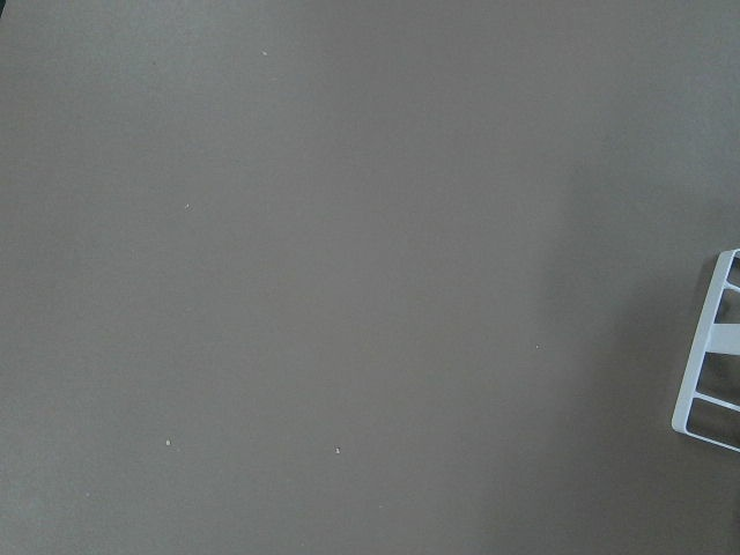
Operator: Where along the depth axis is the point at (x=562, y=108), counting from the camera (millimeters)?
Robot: 377 mm.
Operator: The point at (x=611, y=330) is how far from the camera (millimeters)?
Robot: 368 mm.
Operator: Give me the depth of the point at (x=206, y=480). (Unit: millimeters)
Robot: 344 mm.
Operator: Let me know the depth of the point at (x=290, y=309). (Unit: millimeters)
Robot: 356 mm.
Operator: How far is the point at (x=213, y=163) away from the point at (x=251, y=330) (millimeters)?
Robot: 114 mm.
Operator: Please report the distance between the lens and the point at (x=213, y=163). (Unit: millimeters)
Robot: 359 mm.
